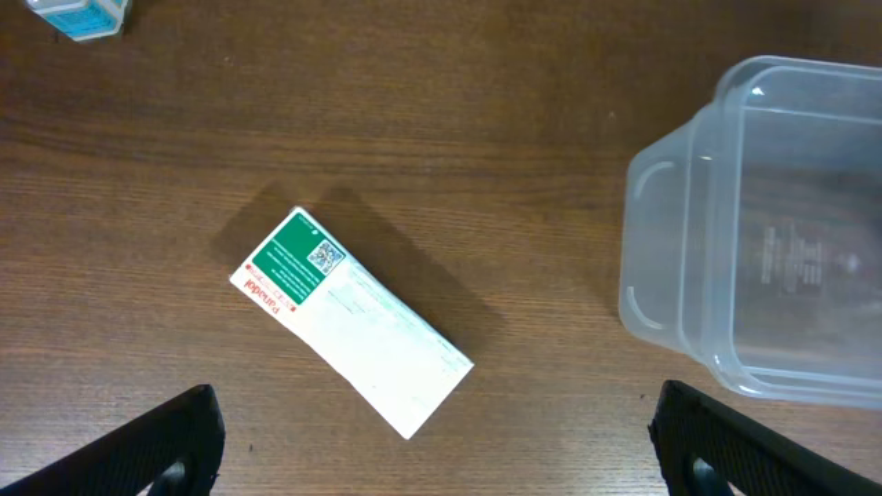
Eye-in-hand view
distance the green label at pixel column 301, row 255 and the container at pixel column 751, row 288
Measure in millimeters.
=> A string stretched from the green label at pixel column 301, row 255 to the container at pixel column 751, row 288 would measure 264 mm.
